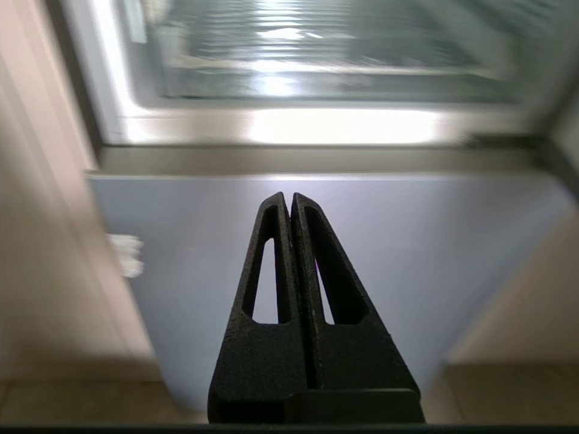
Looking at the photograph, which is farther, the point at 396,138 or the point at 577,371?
the point at 577,371

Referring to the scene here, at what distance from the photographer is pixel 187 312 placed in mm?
640

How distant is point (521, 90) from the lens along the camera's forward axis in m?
0.484

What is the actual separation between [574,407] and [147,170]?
1.176m

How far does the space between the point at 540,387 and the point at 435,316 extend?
0.604 meters

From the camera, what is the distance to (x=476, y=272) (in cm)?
61.1

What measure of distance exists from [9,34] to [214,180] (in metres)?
0.270

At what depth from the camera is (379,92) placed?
1.577 feet

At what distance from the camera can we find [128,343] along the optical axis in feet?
2.886

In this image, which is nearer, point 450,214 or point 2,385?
point 450,214

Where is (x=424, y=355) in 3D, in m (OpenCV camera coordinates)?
(0.266, 0.276, 0.801)

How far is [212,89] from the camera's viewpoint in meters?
0.461

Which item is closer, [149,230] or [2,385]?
[149,230]

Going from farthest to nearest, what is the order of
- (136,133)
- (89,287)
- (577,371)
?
(577,371)
(89,287)
(136,133)

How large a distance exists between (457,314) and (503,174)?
0.305 meters

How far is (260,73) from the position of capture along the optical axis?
1.515ft

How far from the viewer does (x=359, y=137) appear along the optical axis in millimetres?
502

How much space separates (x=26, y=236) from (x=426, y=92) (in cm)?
63.6

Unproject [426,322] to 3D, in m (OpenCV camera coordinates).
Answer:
(0.238, 0.184, 0.705)

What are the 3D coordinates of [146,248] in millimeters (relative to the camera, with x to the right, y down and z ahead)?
(-197, 42, 521)

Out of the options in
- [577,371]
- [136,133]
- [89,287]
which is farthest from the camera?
[577,371]

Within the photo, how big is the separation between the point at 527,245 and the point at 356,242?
24.2 cm

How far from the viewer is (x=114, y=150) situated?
47.0 cm
